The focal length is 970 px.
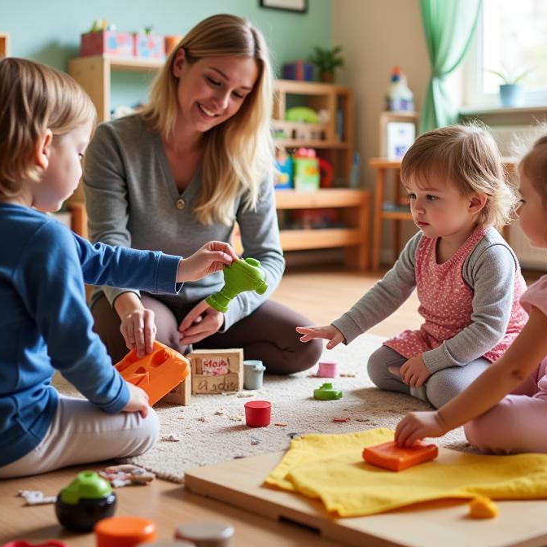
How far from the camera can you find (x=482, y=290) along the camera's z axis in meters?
1.91

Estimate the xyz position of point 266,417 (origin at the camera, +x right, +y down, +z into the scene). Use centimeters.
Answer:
(-1, 27, 181)

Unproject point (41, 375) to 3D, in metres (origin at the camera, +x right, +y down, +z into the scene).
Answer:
(-0.35, 0.15, 1.50)

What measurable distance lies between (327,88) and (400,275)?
3215 mm

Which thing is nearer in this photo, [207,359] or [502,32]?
[207,359]

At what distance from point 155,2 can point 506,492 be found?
390cm

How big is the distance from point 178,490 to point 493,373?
0.49m

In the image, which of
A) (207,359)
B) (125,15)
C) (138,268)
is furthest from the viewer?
(125,15)

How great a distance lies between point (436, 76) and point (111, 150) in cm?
292

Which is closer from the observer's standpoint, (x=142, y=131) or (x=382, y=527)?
(x=382, y=527)

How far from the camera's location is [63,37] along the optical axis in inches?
175

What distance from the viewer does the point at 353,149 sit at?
5.42 meters

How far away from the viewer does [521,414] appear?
151 centimetres

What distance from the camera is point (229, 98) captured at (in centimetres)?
214

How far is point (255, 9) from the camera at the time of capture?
16.9ft

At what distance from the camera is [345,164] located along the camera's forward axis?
543 cm

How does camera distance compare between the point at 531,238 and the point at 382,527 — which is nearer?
the point at 382,527

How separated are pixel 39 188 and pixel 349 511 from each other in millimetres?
650

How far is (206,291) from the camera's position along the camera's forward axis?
2258 mm

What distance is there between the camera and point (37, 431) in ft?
4.90

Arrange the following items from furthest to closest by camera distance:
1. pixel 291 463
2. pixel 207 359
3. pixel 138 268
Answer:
1. pixel 207 359
2. pixel 138 268
3. pixel 291 463

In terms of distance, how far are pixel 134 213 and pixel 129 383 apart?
0.62 metres

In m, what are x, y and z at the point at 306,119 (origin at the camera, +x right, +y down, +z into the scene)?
(0.17, -0.82, 5.14)
